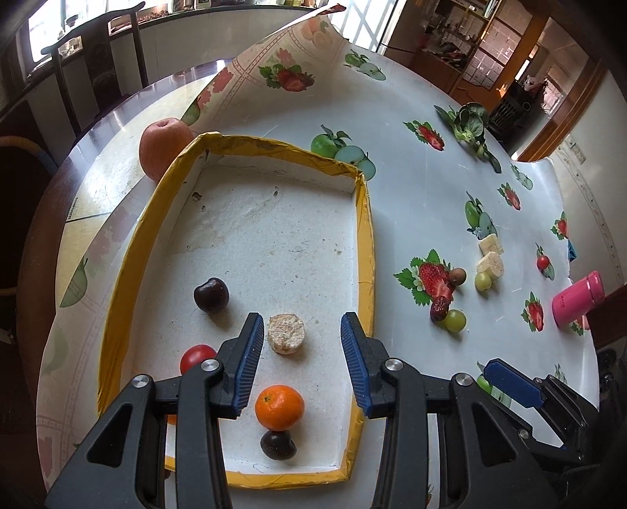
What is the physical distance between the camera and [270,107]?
301mm

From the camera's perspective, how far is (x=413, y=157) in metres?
0.32

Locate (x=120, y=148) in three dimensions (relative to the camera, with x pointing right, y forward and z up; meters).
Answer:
(-0.305, 0.293, 0.183)

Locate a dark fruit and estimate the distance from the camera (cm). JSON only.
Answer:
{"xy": [278, 444], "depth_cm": 13.2}

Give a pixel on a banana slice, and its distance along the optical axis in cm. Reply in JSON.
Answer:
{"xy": [286, 333], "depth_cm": 17.9}

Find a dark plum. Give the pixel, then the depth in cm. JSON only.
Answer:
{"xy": [211, 295], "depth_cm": 17.4}

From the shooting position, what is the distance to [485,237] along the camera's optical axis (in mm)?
279

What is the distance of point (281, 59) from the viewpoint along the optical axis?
0.30 m

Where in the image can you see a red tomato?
[196,356]

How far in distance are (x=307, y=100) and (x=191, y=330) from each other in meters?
0.34

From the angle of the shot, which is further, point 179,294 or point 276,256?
point 276,256

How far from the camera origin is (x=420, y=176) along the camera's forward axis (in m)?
0.31

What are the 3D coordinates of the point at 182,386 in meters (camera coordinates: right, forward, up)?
(-0.039, 0.064, -0.042)

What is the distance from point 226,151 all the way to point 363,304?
0.20m

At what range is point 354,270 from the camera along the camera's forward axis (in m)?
0.23

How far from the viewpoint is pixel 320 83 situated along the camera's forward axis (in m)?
0.32

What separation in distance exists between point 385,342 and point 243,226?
0.18 meters

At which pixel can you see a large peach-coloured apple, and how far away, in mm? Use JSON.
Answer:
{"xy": [165, 147], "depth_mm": 201}

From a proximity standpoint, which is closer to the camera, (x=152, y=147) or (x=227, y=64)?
(x=152, y=147)

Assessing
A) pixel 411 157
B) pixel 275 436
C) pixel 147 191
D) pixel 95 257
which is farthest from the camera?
pixel 411 157

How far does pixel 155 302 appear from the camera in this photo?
180 millimetres

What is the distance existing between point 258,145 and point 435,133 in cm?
33.3

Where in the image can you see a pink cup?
[578, 298]
